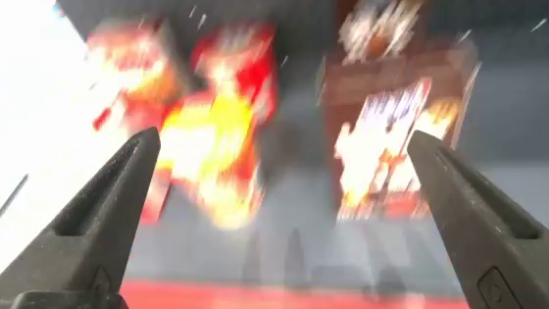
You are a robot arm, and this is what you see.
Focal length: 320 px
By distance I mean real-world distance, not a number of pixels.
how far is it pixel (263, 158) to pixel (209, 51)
roughly 132 millimetres
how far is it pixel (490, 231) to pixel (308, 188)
roughly 258 millimetres
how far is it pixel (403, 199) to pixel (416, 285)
roughly 66 millimetres
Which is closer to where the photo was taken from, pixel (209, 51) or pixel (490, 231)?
Pixel (490, 231) sits closer.
